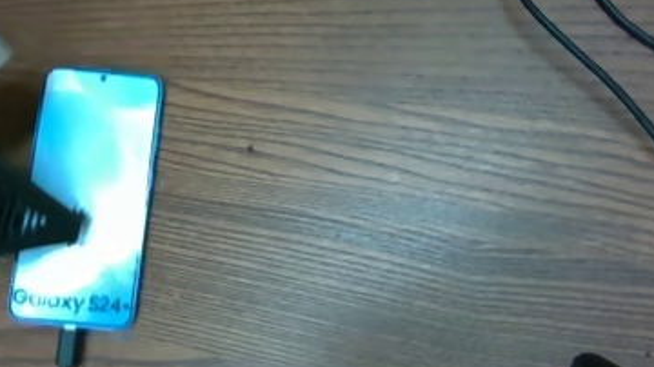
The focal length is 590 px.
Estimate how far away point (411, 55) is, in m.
0.355
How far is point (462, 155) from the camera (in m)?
0.339
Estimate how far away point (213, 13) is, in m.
0.386
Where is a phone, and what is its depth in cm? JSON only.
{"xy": [97, 126], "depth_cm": 37.4}
